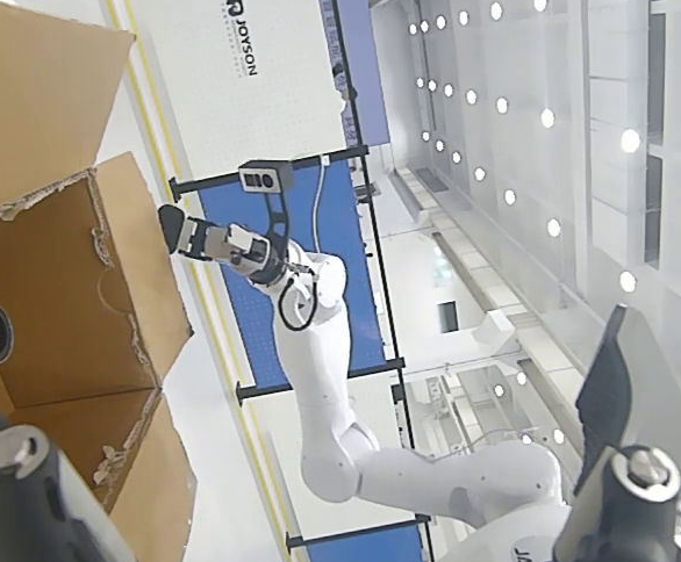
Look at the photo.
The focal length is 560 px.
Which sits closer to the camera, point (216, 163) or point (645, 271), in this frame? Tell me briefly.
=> Looks like point (216, 163).
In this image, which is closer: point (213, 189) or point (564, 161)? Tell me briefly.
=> point (213, 189)
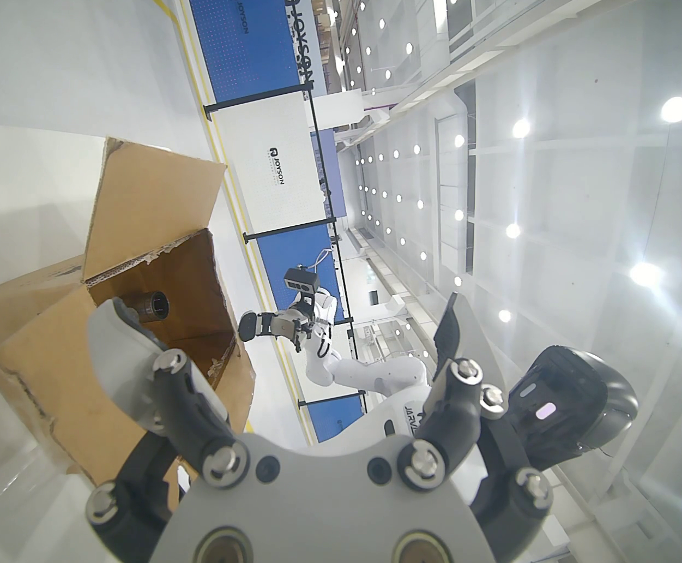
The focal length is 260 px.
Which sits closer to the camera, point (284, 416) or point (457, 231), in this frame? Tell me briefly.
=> Looks like point (284, 416).
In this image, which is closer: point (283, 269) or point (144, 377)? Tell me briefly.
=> point (144, 377)
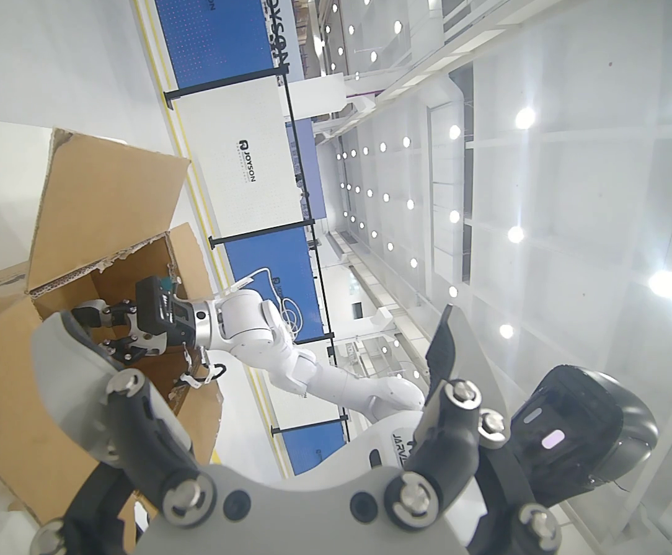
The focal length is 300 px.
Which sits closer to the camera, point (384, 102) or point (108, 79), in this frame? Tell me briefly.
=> Looks like point (108, 79).
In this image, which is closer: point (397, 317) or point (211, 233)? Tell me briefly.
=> point (211, 233)
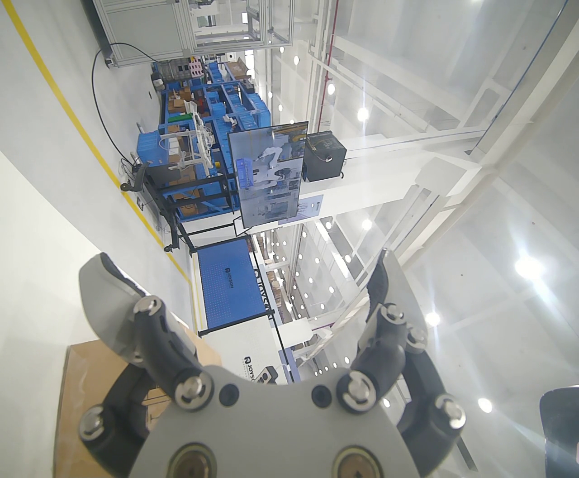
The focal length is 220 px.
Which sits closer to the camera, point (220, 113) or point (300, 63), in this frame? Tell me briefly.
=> Looks like point (220, 113).
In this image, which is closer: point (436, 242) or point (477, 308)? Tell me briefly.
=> point (477, 308)
